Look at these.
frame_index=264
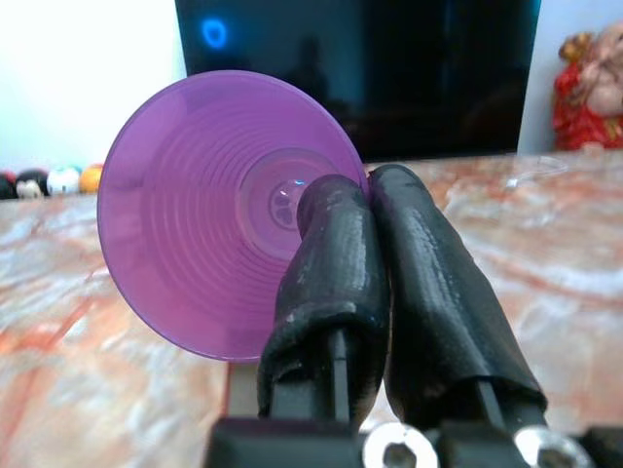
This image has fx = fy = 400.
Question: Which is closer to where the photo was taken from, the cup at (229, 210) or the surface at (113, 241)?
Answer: The surface at (113, 241)

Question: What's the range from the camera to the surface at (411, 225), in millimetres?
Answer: ~71 mm

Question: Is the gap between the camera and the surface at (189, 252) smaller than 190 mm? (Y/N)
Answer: Y

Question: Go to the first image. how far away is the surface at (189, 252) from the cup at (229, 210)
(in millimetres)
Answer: ~21 mm

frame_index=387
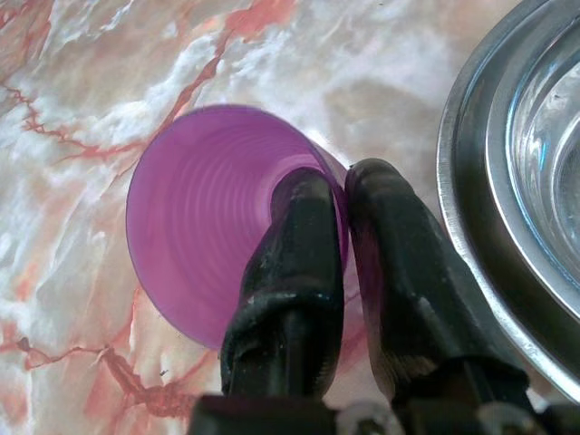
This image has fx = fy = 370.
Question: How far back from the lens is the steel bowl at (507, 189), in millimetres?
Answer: ~118 mm

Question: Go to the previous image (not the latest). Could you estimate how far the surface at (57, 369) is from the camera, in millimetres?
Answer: ~337 mm

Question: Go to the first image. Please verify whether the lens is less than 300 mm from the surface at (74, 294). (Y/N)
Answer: N

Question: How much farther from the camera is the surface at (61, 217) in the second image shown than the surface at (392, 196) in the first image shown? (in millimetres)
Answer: 189 mm

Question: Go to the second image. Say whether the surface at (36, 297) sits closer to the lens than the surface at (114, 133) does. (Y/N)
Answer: Y

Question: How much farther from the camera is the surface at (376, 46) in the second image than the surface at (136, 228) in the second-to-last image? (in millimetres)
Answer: 89 mm

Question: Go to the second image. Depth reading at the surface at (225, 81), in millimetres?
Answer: ~256 mm

